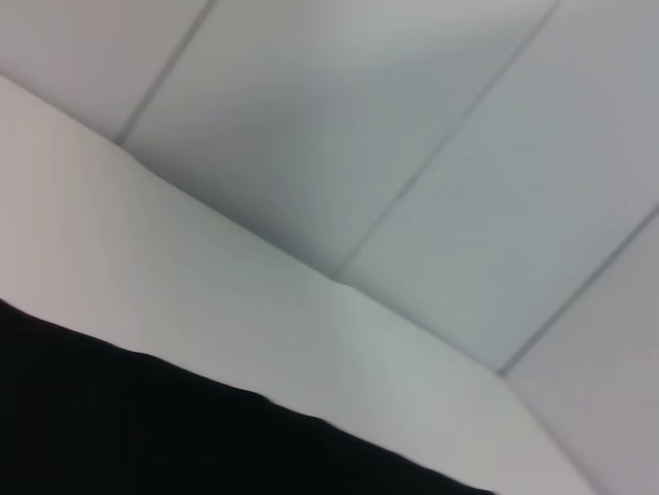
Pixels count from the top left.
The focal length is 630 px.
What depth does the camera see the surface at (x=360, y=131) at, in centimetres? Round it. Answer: approx. 88 centimetres
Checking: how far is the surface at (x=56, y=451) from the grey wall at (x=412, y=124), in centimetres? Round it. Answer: approx. 68 centimetres
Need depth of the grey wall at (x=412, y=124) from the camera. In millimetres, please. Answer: approx. 893 millimetres
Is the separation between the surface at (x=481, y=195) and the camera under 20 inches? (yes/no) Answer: no
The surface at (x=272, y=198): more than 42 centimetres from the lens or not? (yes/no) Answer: yes
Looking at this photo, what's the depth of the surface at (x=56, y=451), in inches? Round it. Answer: approx. 13 inches
